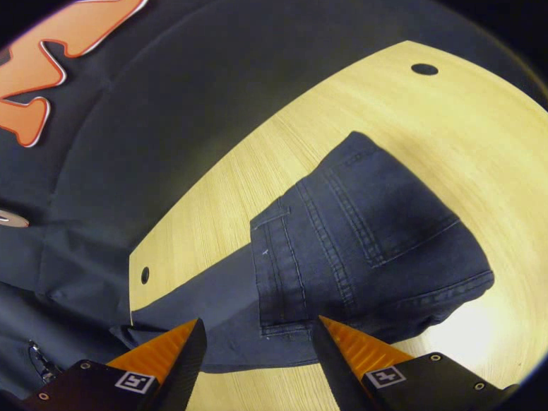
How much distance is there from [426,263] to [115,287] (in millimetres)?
949

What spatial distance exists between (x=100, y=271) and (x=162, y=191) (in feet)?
1.594

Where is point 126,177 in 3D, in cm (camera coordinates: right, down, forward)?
(-31.6, -7.8, 41.4)

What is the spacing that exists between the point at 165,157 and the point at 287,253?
0.347 m

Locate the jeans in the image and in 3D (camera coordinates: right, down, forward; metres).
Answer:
[356, 237], at (0.074, 0.031, 0.191)

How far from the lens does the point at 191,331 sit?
0.361 ft

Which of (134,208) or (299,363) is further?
(134,208)

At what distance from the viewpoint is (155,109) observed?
31.7 cm

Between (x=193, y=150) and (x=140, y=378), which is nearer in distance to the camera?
(x=140, y=378)

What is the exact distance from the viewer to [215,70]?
0.979 feet

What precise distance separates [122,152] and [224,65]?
0.264 meters

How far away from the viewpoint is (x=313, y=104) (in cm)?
38.7

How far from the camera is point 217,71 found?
0.302 m

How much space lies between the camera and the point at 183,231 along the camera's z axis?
471 millimetres

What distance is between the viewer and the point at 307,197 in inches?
9.50

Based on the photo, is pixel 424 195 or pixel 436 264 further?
pixel 424 195

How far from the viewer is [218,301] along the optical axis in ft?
0.988

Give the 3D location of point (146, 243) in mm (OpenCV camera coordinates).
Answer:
(-381, 122, 591)
